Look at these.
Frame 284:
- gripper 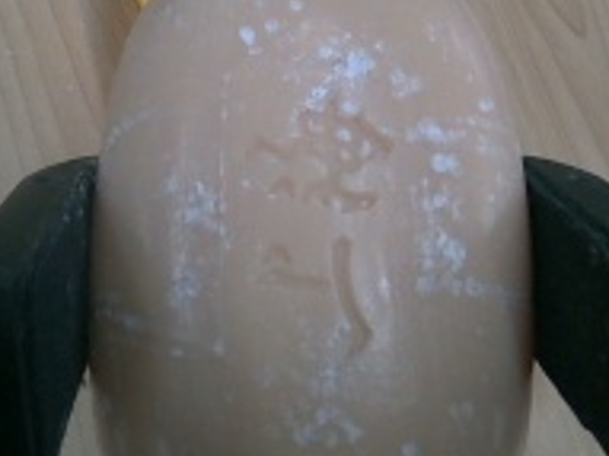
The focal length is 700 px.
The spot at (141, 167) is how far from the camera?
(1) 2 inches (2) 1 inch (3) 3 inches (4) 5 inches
(3)
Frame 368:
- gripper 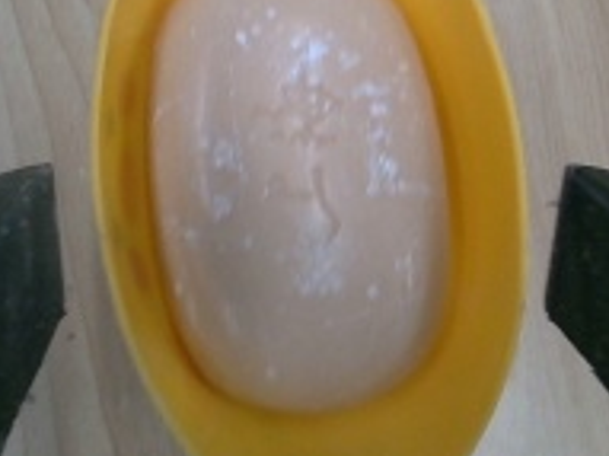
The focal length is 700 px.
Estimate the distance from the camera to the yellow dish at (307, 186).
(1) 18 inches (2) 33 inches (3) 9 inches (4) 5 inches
(4)
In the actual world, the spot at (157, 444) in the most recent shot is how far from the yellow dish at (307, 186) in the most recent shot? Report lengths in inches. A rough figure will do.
3 inches
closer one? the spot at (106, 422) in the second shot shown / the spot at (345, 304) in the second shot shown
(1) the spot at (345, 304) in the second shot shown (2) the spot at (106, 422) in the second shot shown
(1)
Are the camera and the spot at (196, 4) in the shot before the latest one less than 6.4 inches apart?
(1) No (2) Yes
(2)
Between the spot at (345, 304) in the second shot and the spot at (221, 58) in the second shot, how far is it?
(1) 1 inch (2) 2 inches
(2)
